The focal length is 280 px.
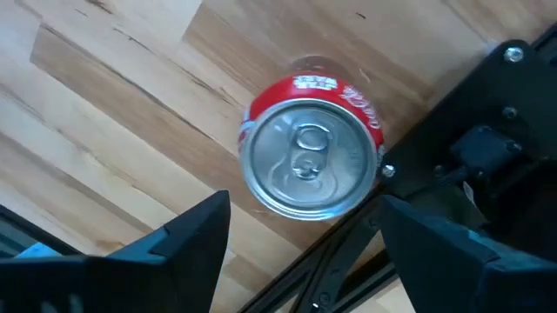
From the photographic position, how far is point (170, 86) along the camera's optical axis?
0.235 metres

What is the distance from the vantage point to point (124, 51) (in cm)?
22.8

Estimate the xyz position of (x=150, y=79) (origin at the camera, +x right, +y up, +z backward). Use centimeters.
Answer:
(-11.2, 6.4, -23.4)

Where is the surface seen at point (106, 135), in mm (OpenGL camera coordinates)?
(-166, 20, -262)

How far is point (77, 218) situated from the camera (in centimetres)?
31.1

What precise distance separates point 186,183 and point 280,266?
13.1cm

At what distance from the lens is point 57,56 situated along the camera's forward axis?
236mm

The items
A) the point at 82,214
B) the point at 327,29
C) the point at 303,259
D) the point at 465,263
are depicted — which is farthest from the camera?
the point at 82,214

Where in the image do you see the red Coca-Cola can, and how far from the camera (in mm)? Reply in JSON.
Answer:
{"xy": [311, 169], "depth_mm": 113}

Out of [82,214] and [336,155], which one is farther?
[82,214]

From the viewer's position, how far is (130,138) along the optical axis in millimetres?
260

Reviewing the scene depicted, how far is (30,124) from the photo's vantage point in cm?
26.8

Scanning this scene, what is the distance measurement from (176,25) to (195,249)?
0.198 m

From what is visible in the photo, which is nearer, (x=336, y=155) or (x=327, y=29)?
(x=336, y=155)

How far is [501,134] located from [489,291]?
0.143 metres

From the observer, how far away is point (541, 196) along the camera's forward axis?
110 millimetres

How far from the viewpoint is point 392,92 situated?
214 mm

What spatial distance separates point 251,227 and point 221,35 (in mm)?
178
